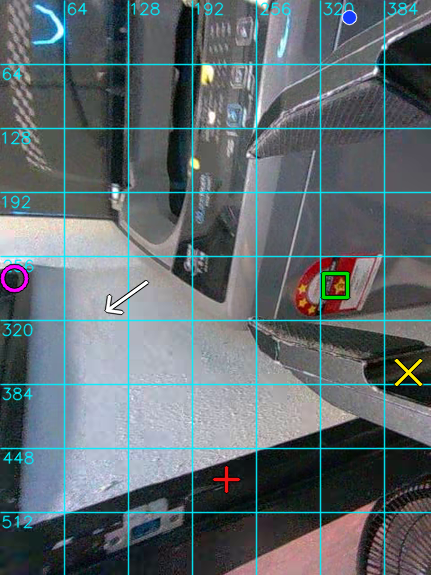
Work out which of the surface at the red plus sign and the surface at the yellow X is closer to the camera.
The surface at the yellow X

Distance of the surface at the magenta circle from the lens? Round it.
75 centimetres

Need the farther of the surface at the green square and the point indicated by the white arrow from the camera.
The point indicated by the white arrow

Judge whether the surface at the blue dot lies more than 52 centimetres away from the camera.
Nope

